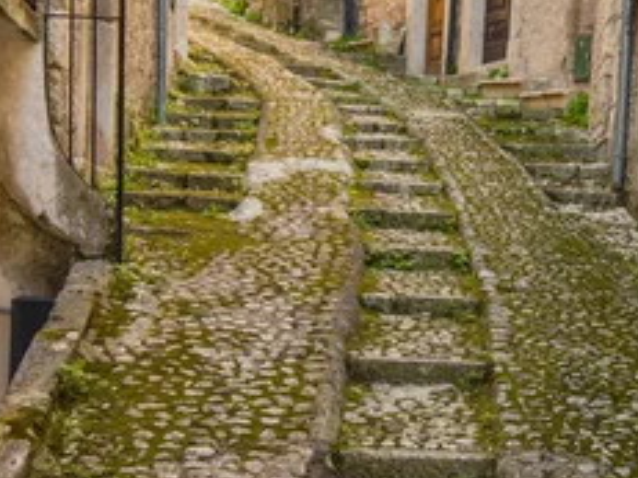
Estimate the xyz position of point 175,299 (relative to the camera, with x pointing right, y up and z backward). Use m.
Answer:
(-0.76, -0.32, -5.88)

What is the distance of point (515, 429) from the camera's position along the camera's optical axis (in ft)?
15.2

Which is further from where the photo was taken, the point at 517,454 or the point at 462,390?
the point at 462,390

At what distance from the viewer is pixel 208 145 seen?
359 inches

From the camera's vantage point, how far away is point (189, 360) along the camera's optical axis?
5171mm

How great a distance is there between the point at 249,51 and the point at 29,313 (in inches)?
354

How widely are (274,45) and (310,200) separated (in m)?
7.78

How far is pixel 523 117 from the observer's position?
11086 mm

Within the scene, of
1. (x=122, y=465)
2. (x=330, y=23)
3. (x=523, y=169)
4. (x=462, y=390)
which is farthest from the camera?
(x=330, y=23)

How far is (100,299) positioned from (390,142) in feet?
15.2

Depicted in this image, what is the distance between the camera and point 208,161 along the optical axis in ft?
28.5

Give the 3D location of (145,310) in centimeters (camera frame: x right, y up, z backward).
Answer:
(-89, -36, -571)

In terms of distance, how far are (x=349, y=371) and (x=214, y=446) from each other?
1174 millimetres

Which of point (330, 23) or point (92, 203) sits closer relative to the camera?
point (92, 203)

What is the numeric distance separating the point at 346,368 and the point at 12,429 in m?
1.72

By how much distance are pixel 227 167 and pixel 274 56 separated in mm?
6033

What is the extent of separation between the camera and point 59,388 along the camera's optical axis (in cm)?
469

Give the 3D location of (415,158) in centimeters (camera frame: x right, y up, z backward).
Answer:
(83, 69, -930)

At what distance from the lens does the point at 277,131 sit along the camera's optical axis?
9703 mm

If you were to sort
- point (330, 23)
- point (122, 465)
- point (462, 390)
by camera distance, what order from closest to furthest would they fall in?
point (122, 465) < point (462, 390) < point (330, 23)

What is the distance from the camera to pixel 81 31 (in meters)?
7.50

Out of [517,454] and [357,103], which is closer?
[517,454]

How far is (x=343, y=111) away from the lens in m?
11.1
